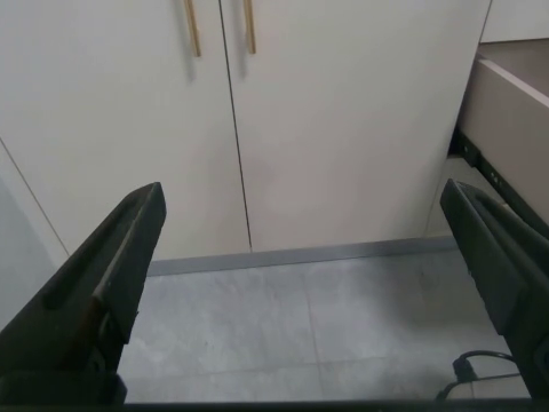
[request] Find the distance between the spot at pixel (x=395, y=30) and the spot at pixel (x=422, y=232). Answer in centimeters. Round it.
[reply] 48 centimeters
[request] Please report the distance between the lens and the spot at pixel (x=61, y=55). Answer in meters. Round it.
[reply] 0.56 meters
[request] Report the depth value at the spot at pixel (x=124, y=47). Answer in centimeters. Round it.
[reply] 56 centimeters
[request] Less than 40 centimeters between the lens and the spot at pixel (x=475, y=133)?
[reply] no
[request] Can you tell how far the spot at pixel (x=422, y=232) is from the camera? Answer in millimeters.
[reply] 875 millimeters
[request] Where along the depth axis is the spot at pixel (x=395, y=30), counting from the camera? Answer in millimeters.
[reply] 578 millimeters
